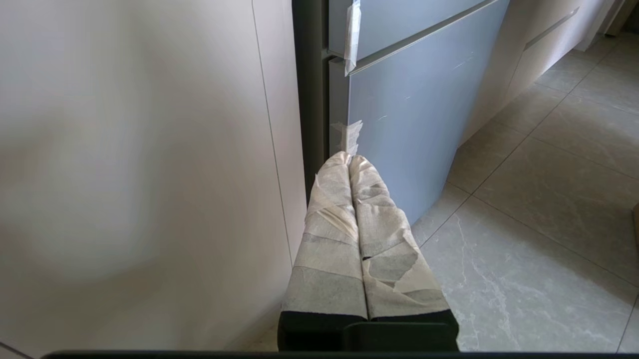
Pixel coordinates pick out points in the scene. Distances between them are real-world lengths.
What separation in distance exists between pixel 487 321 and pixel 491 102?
93.2 cm

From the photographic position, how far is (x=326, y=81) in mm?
569

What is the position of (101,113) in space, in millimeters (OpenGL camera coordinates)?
(-236, 76, -361)

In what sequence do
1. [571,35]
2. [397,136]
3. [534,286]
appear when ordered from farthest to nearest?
1. [571,35]
2. [534,286]
3. [397,136]

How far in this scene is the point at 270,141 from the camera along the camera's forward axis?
1.907 feet

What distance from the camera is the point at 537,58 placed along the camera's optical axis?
163.4cm

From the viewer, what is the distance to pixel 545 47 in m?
1.633

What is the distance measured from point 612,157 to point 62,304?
205.0 centimetres

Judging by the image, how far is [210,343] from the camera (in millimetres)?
790

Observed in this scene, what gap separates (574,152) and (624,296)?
747 millimetres

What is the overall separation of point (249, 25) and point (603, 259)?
1404 mm

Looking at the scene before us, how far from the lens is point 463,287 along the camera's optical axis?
1.090m

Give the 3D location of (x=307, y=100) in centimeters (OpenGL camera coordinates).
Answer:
(-1.6, 15.2, -61.2)

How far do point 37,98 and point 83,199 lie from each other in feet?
0.428

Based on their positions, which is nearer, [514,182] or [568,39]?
[514,182]

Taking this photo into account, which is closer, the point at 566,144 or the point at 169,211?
the point at 169,211

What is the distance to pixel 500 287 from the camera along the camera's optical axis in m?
1.087

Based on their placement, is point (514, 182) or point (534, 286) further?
point (514, 182)

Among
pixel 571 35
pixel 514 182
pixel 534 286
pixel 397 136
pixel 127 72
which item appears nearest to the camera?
pixel 127 72

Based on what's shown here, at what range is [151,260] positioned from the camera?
1.711 ft

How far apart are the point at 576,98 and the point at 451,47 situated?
1.665 m

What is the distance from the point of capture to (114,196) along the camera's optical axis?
1.383 ft

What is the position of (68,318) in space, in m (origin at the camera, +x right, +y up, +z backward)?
(-0.352, -0.194, -0.466)
